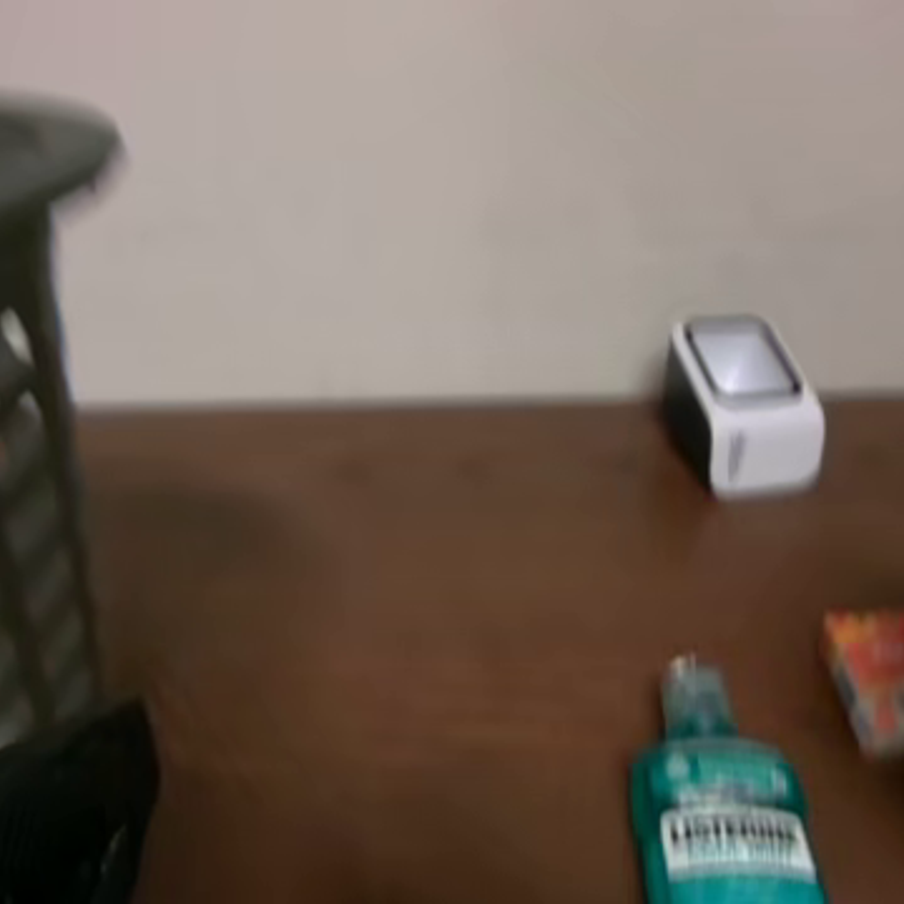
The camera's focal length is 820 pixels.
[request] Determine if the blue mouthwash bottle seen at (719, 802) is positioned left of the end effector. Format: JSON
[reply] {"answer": false}
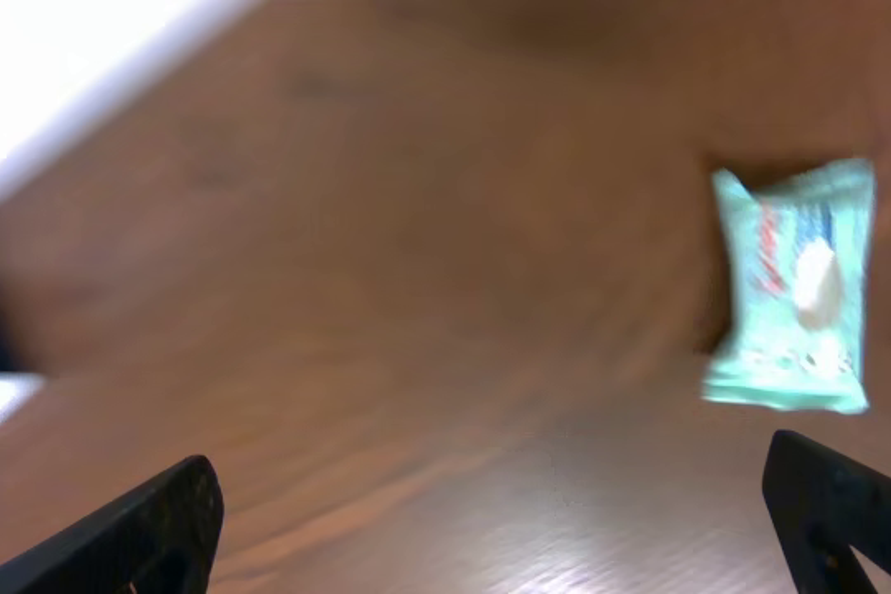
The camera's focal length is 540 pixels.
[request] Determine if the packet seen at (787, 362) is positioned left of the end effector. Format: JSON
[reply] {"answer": false}
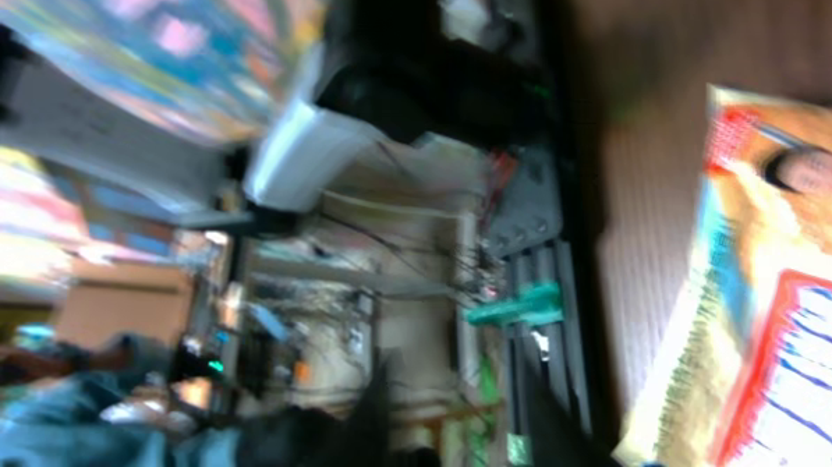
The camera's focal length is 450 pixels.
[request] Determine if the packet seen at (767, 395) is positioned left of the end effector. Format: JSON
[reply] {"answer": false}
